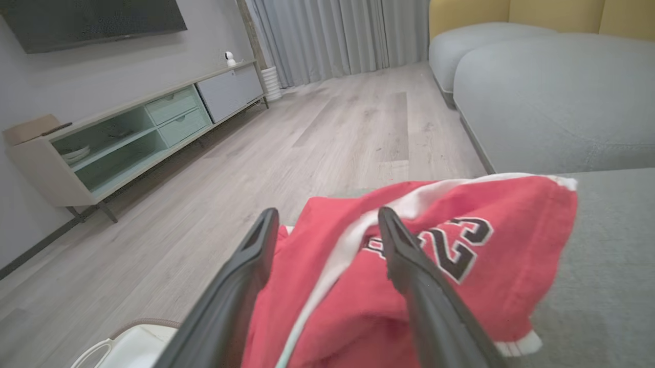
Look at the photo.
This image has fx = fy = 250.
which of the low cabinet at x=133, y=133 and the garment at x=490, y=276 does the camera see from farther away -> Looks like the low cabinet.
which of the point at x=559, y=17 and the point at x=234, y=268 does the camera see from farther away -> Looks like the point at x=559, y=17.
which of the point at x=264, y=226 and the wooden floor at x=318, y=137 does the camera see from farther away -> Looks like the wooden floor at x=318, y=137.
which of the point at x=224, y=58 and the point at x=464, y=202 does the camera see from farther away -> Looks like the point at x=224, y=58.
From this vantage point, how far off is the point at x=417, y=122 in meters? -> Looks like 1.48 m.
